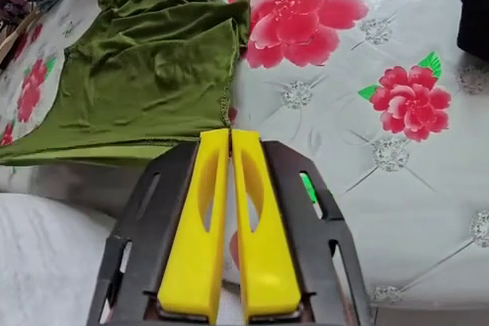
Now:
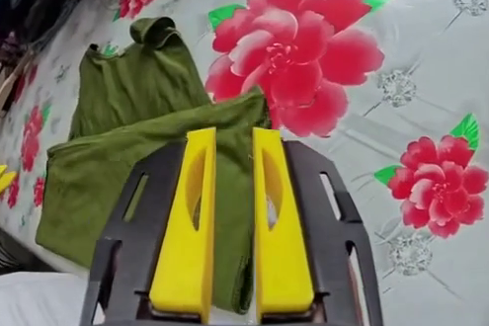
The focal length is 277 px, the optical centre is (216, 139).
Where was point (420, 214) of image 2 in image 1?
[396, 122]
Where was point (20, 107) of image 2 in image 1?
[19, 64]
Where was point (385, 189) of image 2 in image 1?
[368, 103]
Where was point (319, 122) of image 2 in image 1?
[315, 55]
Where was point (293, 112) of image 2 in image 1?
[294, 47]
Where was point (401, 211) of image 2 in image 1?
[381, 120]
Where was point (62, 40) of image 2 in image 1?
out of view
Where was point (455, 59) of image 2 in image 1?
[423, 15]
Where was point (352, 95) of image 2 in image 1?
[342, 36]
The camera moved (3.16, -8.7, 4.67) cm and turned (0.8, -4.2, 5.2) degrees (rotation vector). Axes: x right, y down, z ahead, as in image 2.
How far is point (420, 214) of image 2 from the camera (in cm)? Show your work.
In image 1: (396, 122)
Lens distortion: too large to triangulate
Estimated depth ≈ 17.5 cm
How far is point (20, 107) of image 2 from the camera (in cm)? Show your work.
In image 1: (19, 64)
Lens distortion: too large to triangulate
Estimated depth ≈ 87.7 cm
